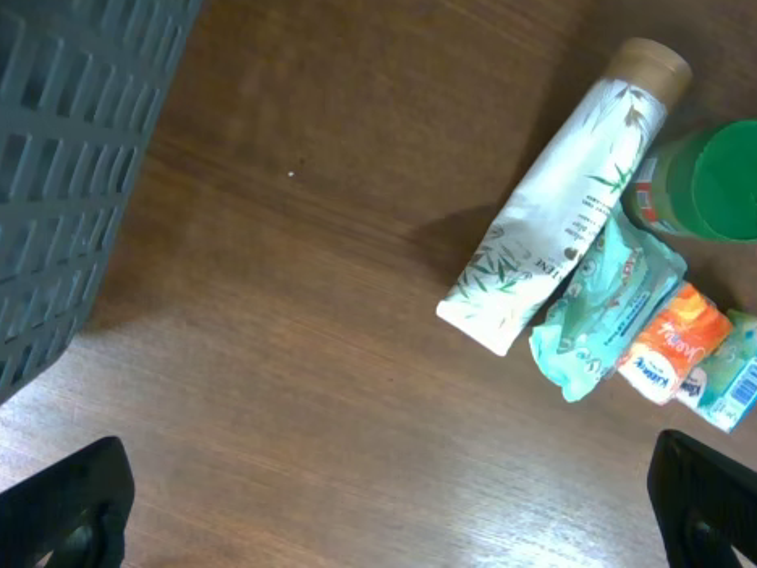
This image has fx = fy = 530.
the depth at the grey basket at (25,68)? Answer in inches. Around 7 in.
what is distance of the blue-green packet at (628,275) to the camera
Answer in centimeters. Around 33 cm.
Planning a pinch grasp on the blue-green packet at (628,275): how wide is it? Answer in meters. Around 0.06 m.
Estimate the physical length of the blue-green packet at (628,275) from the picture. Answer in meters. Around 0.12 m.
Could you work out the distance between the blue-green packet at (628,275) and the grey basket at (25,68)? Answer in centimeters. Around 32 cm.
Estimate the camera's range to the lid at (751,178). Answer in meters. Around 0.28 m.
